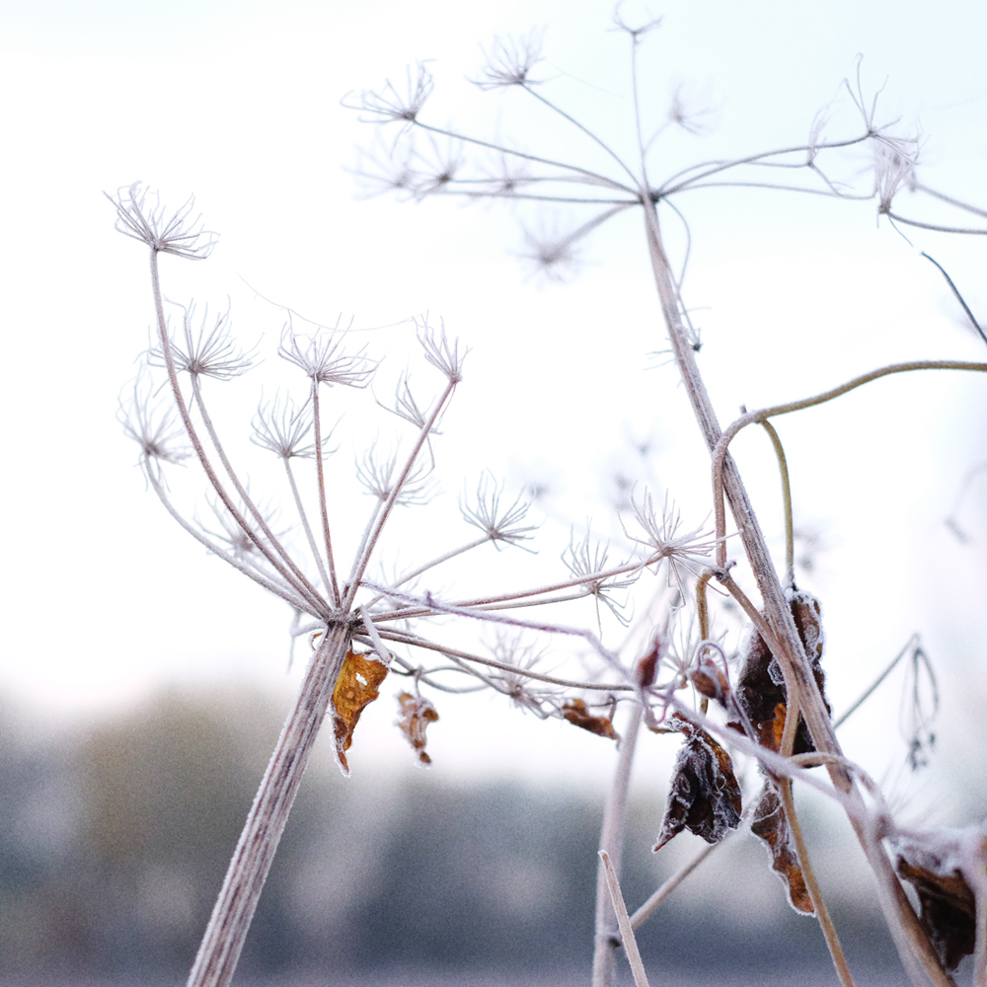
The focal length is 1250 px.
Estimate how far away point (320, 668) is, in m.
0.30
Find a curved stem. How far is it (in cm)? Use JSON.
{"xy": [197, 442], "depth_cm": 29.9}
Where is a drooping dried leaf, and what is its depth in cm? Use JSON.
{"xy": [771, 678], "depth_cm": 29.2}
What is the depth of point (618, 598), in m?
0.34
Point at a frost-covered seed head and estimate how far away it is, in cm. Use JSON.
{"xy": [161, 223], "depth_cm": 31.8}
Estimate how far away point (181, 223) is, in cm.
32.0
